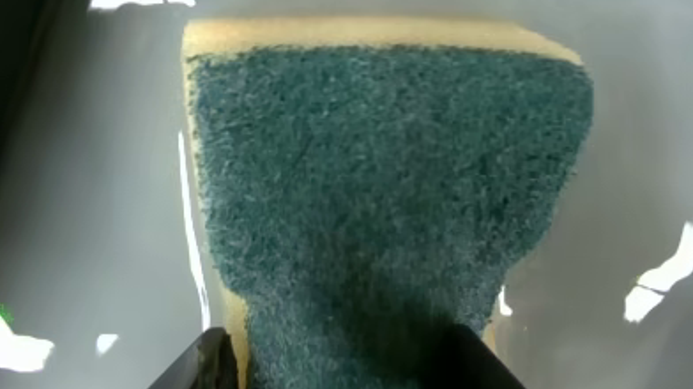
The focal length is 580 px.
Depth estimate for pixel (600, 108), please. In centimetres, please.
10.8
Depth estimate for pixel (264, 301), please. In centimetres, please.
8.2
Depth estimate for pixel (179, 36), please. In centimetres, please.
9.5
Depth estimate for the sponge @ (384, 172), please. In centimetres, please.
7.7
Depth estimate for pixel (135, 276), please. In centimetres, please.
10.5
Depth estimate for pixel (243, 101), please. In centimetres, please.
7.3
